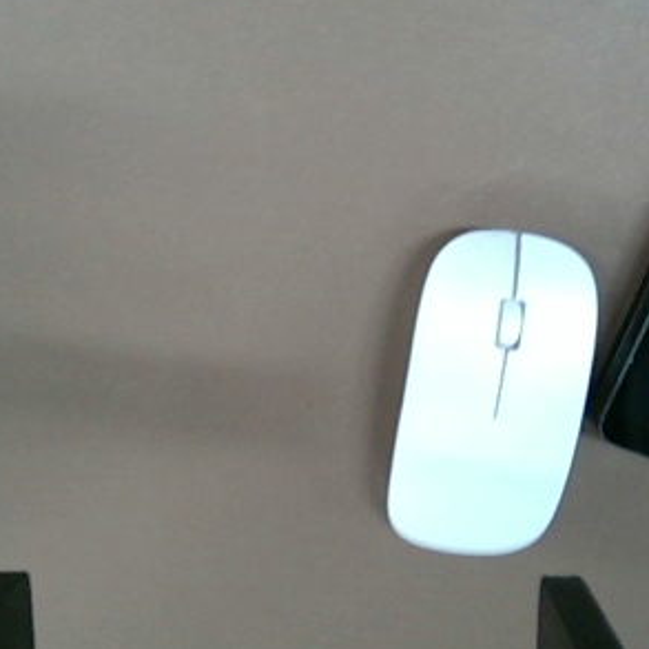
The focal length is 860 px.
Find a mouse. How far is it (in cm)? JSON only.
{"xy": [495, 388], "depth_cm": 26.7}
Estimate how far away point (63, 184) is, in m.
0.273
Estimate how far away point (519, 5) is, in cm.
26.1
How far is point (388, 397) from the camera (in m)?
0.291
